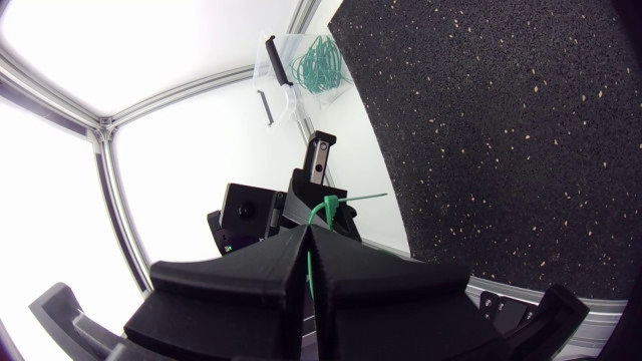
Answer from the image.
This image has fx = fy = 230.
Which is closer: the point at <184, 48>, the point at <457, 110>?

point at <457, 110>

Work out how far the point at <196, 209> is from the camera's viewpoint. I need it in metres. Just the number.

0.702

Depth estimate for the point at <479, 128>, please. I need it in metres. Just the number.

0.240

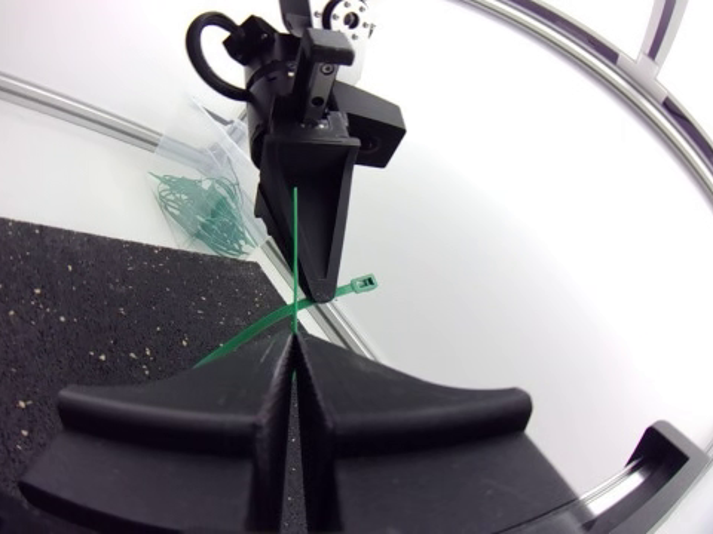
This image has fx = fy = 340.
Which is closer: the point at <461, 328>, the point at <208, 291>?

point at <208, 291>

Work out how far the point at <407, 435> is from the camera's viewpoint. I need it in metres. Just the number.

0.039

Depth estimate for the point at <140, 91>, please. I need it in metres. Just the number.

0.520

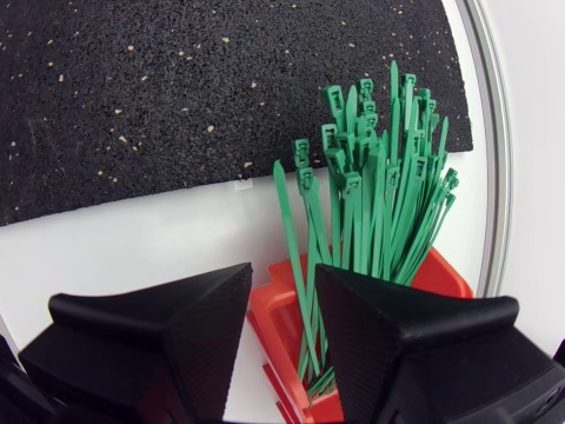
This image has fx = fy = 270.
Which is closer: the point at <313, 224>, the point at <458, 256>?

point at <313, 224>

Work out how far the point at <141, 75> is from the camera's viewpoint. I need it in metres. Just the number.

0.153

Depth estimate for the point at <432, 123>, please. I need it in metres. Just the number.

0.142

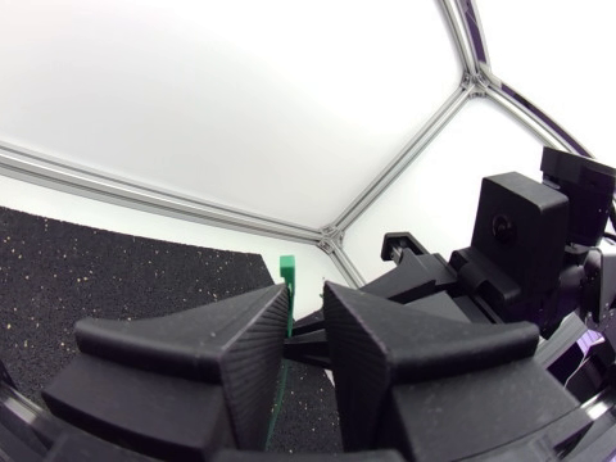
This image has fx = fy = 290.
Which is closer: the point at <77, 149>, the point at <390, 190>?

point at <77, 149>

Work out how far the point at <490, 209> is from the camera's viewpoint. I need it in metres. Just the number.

0.123

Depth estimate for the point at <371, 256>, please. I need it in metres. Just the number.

0.924

